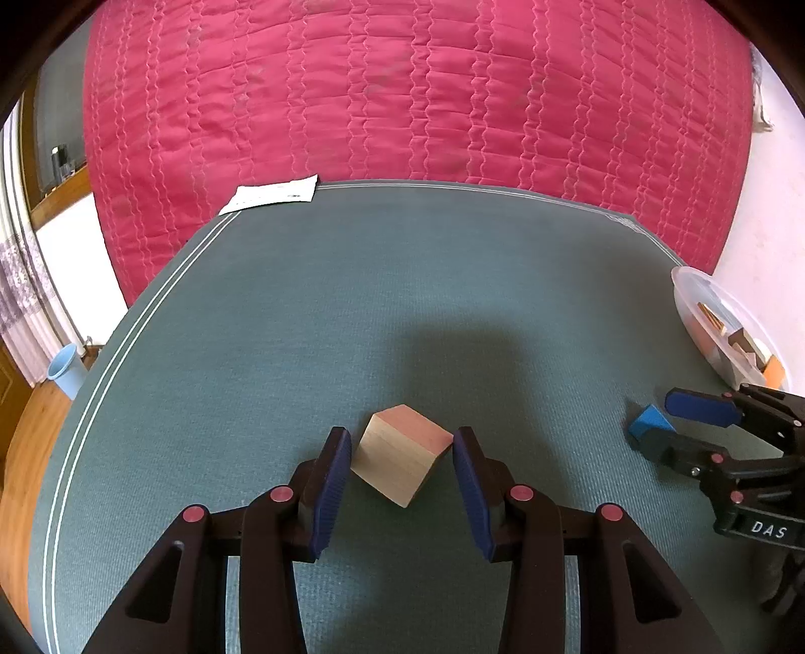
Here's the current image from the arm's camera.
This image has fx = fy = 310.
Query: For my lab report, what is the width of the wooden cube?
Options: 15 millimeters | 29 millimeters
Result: 29 millimeters
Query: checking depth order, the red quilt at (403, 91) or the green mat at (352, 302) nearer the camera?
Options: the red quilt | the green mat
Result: the green mat
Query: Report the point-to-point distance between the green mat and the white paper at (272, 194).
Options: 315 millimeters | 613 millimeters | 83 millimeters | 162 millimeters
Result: 315 millimeters
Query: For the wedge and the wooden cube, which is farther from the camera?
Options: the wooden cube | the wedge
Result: the wedge
